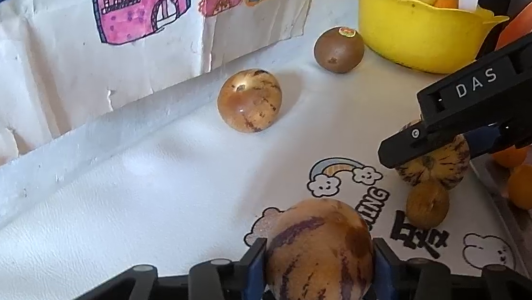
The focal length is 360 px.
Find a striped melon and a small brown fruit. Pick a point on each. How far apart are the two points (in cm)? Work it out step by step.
Striped melon: at (447, 164), depth ≈ 21.0 cm
Small brown fruit: at (338, 52), depth ≈ 36.8 cm
Gap in the image plane ≈ 13.2 cm
Depth gap = 36.8 − 21.0 = 15.8 cm
Distance = √(gap in the image plane² + depth gap²) = √(13.2² + 15.8²) = 20.6 cm
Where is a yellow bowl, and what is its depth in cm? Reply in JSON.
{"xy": [423, 37], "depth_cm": 38.3}
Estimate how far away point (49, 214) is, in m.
0.161
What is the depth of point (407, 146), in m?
0.192
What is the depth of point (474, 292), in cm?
8.9
